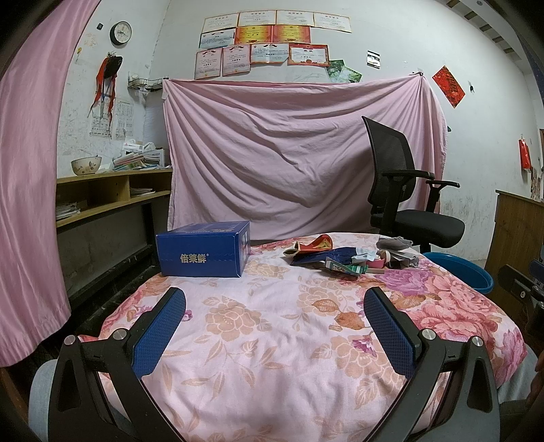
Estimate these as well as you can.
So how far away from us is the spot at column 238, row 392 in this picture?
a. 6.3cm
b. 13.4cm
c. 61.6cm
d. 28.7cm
b
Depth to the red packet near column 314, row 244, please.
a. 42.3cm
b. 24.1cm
a
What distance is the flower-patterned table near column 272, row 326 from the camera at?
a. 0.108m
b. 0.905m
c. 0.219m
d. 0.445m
c
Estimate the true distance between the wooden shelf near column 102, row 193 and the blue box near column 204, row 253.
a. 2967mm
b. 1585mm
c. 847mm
c
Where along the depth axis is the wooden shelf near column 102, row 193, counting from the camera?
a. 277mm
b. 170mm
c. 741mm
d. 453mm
c
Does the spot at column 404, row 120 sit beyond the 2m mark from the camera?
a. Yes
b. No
b
